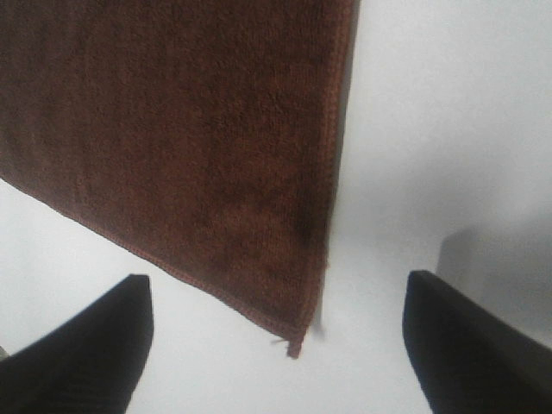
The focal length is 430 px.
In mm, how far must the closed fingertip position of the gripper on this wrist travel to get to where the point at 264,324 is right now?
57

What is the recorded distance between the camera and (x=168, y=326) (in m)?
0.220

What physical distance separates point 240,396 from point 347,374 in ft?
0.211

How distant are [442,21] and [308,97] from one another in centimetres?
4.4

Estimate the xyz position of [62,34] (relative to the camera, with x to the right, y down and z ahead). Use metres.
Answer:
(-0.107, -0.079, 0.218)

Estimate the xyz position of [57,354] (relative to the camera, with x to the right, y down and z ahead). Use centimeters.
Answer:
(-3.9, 2.9, 7.8)

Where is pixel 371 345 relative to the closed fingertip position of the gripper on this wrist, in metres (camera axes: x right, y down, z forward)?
(0.031, 0.020, 0.024)

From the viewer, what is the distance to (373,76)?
4.89 inches

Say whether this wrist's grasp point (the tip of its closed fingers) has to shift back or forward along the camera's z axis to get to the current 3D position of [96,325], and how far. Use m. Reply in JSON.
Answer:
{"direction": "back", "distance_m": 0.032}

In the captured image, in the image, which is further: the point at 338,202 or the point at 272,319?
the point at 272,319

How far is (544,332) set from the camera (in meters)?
0.110

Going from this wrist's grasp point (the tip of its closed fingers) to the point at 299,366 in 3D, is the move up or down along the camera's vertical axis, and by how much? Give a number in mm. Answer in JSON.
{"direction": "down", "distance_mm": 36}

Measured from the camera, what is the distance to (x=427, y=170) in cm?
12.0

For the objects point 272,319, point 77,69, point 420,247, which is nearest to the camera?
point 420,247

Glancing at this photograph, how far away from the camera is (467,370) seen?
0.087 m

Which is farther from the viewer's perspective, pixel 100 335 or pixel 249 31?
pixel 249 31

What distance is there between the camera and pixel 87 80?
0.214m

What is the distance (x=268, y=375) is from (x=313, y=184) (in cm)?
8.8

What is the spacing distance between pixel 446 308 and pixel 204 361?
0.468ft

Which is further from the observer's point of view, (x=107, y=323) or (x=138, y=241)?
(x=138, y=241)

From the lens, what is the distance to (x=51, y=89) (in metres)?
0.238

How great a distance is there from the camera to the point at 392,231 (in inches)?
5.14

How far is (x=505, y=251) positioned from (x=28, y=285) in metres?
0.336

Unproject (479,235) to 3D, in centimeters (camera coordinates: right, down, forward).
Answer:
(5.4, 1.1, 11.5)

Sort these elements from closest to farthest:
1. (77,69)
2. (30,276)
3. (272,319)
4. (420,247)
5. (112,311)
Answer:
(112,311)
(420,247)
(272,319)
(77,69)
(30,276)

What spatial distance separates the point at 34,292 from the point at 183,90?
24.0 centimetres

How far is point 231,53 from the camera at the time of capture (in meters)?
0.153
